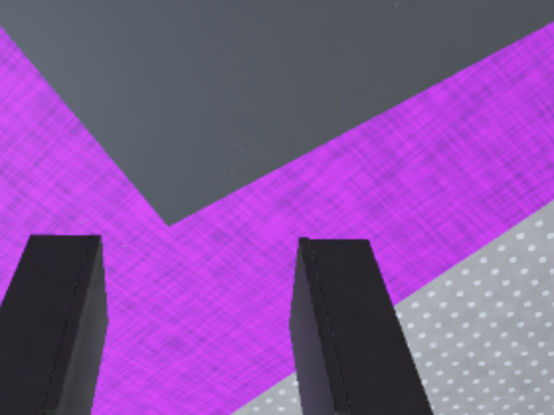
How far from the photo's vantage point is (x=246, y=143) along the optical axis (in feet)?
1.403

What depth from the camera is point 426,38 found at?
1.307 feet

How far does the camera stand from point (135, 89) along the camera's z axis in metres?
0.398

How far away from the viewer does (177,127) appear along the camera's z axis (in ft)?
1.365
